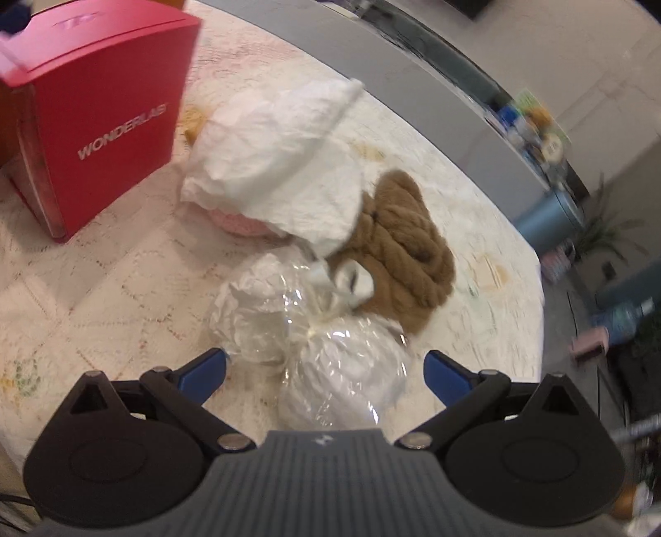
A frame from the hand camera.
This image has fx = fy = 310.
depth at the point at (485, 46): 44.6 in
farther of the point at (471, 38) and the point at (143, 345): the point at (471, 38)
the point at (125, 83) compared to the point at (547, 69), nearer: the point at (125, 83)
